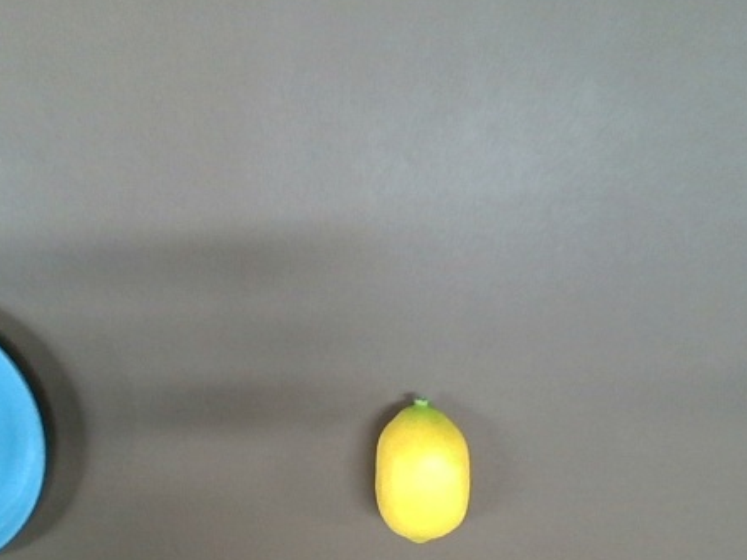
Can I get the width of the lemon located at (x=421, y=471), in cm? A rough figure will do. ~6 cm
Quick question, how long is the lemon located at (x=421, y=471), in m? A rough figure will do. ~0.09 m
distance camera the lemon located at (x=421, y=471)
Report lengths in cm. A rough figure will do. ~38 cm
